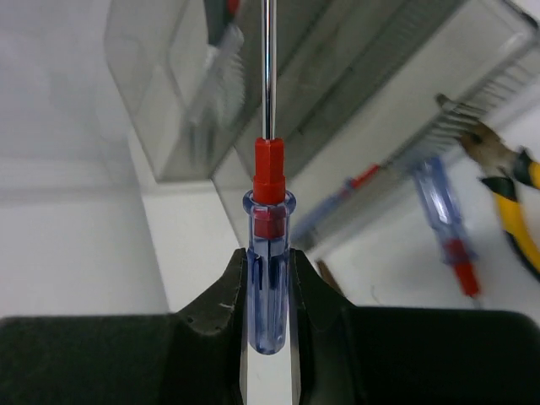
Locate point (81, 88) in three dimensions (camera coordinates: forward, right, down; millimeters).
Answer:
(633, -371, -225)

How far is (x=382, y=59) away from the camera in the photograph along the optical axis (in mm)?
264

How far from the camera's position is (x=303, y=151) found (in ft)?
1.096

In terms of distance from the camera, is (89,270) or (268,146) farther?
(89,270)

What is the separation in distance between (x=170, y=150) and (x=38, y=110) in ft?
1.815

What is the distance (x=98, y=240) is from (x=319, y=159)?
649 millimetres

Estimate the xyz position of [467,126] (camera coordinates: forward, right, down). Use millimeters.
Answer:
(237, 139, -56)

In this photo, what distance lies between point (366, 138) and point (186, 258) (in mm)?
424

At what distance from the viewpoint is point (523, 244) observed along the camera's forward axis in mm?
209

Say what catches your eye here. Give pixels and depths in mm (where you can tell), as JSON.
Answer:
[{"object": "clear stacked-tray container", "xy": [337, 76]}, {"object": "screwdriver", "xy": [267, 283], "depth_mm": 136}]

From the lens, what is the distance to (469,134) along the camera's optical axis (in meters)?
0.232

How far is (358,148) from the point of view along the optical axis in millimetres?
312

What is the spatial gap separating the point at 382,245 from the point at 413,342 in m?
0.282

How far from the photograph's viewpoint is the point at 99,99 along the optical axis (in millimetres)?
672

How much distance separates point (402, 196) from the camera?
282mm

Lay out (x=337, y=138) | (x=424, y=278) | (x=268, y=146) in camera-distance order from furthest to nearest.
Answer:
(x=337, y=138) → (x=424, y=278) → (x=268, y=146)

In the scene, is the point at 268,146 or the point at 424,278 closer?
the point at 268,146

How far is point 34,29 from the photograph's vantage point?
51.4 cm
